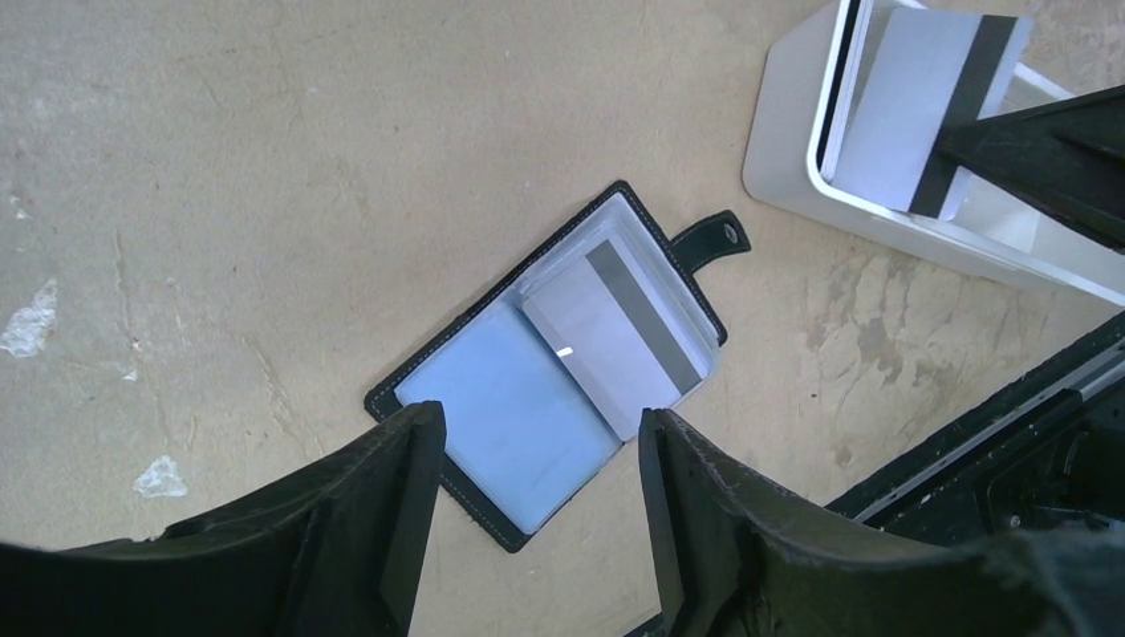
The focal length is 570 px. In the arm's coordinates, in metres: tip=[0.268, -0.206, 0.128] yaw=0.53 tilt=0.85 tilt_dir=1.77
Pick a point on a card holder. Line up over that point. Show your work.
Card holder: pixel (584, 344)
Spot straight below the gripper: (465, 364)
Error right in the picture: about 0.053 m
Error up in the picture: about 0.008 m
Picture right, in the arm's axes = (cos(yaw), sin(yaw)) = (cos(0.53), sin(0.53)) = (0.863, 0.506)
Picture up, in the arm's axes = (-sin(yaw), cos(yaw)) = (-0.506, 0.863)
Move = error right * picture right + error up * picture up = 0.053 * (0.863, 0.506) + 0.008 * (-0.506, 0.863) = (0.042, 0.034) m
Target = tip + move = (0.268, -0.206) + (0.042, 0.034) = (0.310, -0.172) m
Distance to move = sqrt(0.042^2 + 0.034^2) = 0.054 m
Lined up to begin with (within 0.02 m)? 0.054 >= 0.02, so no
